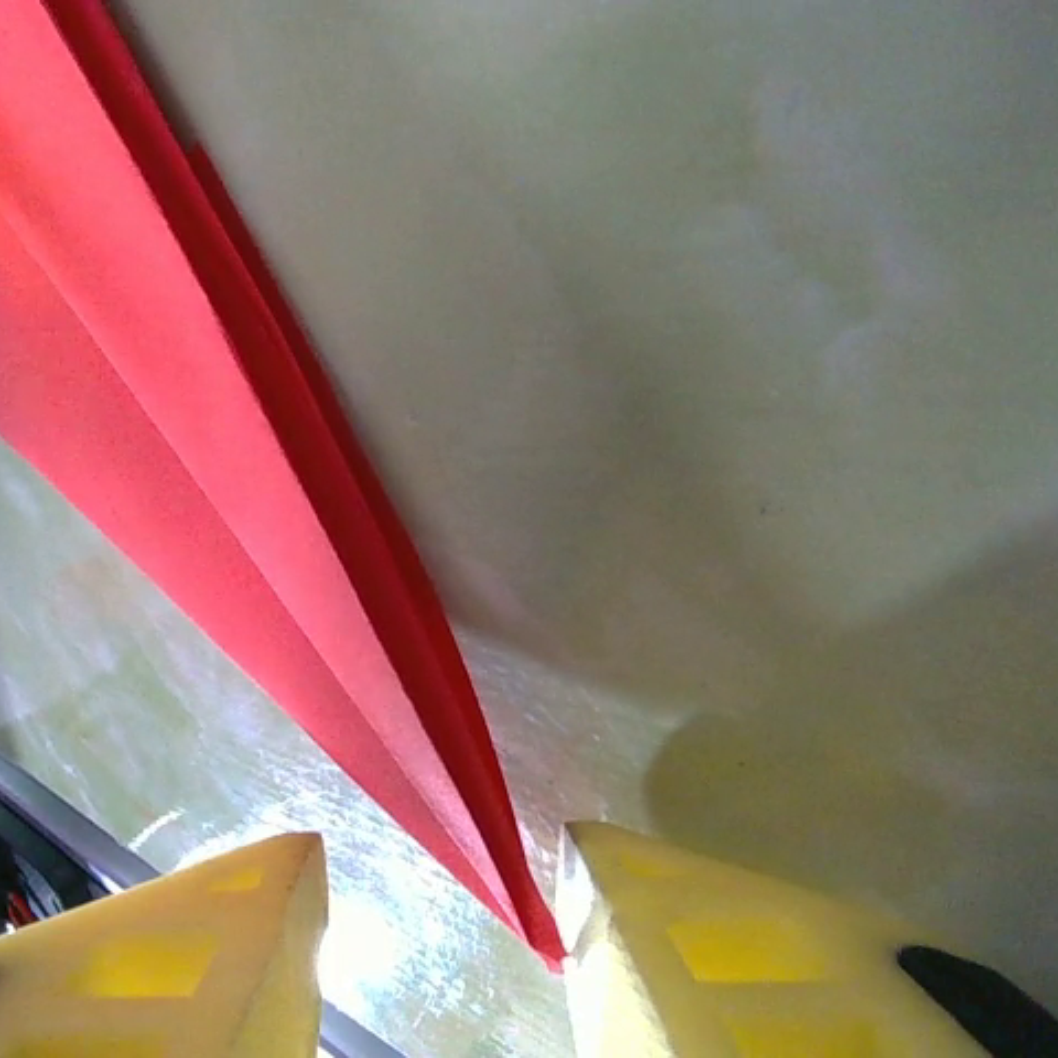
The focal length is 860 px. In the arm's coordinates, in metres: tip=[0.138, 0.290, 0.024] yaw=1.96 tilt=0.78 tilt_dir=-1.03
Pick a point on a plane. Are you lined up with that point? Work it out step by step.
Plane: pixel (221, 486)
Spot straight below the gripper: (478, 832)
Error right in the picture ≈ -0.043 m
Error up in the picture ≈ 0.029 m
Picture right, in the arm's axes = (cos(yaw), sin(yaw)) = (cos(1.96), sin(1.96)) = (-0.379, 0.925)
Picture up, in the arm's axes = (-sin(yaw), cos(yaw)) = (-0.925, -0.379)
Move = error right × picture right + error up × picture up = -0.043 × (-0.379, 0.925) + 0.029 × (-0.925, -0.379) = (-0.011, -0.051) m
Target = tip + move = (0.138, 0.290) + (-0.011, -0.051) = (0.127, 0.239) m
Distance to move = √((-0.011)² + (-0.051)²) = 0.052 m
Lined up (within 0.02 m)? 0.052 ≥ 0.02, so no
